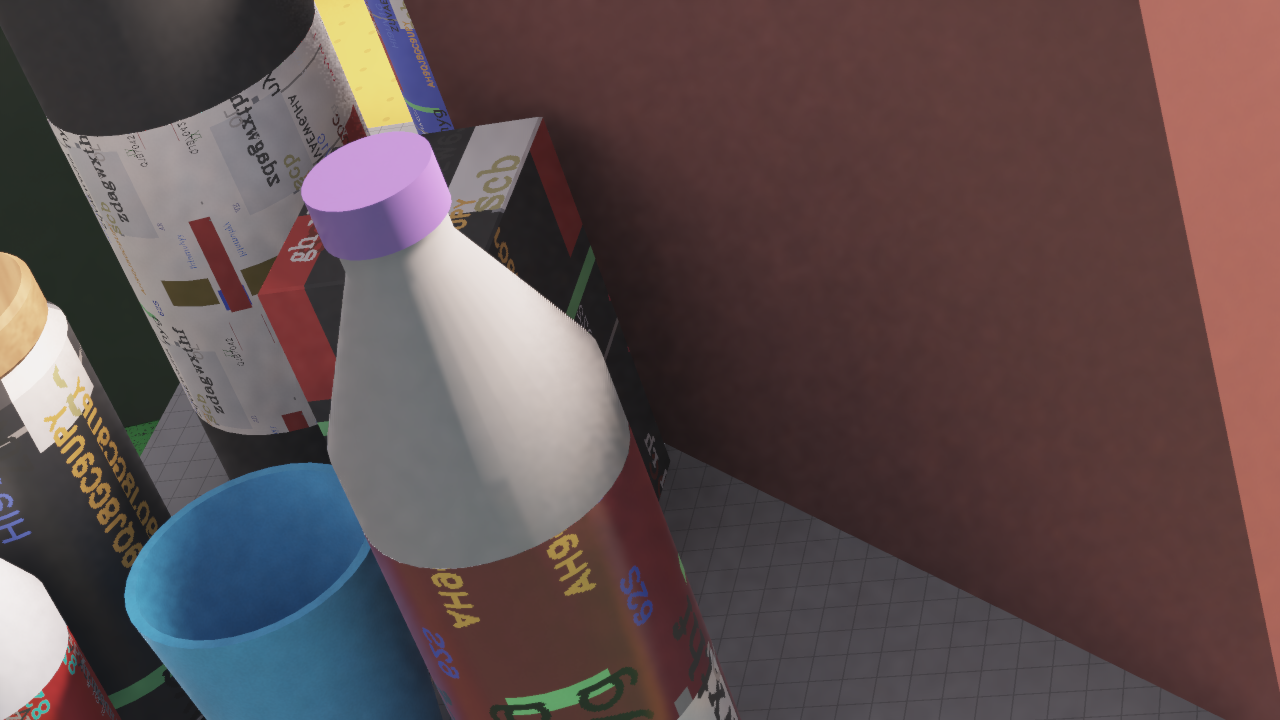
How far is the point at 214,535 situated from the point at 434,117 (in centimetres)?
21.2

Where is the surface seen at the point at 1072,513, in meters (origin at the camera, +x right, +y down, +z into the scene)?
(0.109, 0.039, 0.637)

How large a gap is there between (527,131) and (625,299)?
0.072 meters

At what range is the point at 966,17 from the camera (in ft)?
1.799

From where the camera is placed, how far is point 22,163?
8.129 feet

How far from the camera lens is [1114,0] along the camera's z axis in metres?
0.508

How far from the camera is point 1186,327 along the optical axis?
0.554 metres

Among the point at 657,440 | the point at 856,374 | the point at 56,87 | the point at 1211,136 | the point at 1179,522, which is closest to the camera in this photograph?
the point at 1211,136

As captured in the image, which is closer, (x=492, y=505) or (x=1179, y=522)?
(x=492, y=505)

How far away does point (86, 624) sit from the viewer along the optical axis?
71.8 centimetres

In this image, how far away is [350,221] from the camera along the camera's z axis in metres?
0.537

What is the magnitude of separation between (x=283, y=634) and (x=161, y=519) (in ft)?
0.375

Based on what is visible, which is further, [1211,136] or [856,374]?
[856,374]

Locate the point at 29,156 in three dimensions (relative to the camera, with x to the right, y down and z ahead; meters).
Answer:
(-0.600, -0.200, 2.473)

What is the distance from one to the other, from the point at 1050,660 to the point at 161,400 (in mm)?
2068

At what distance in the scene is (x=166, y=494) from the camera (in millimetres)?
860

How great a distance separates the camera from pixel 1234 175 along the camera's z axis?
0.539 meters

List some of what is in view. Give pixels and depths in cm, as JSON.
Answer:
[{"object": "bottle", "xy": [497, 468], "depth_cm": 55.5}]
